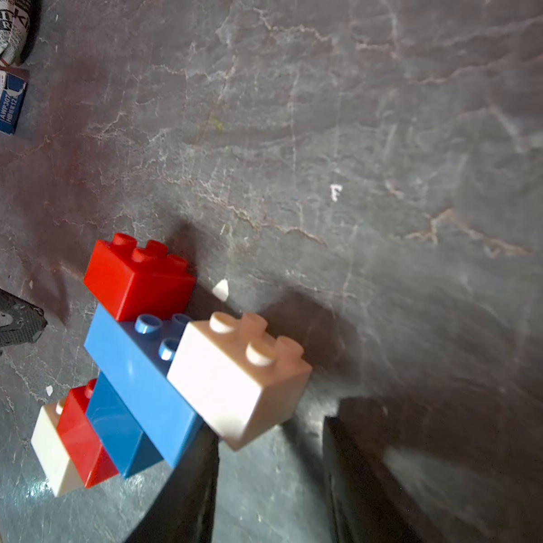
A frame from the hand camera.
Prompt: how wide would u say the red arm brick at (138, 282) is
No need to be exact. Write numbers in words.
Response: four centimetres

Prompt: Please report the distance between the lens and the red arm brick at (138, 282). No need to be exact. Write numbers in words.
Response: eleven centimetres

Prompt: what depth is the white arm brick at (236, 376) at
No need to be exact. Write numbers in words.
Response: eight centimetres

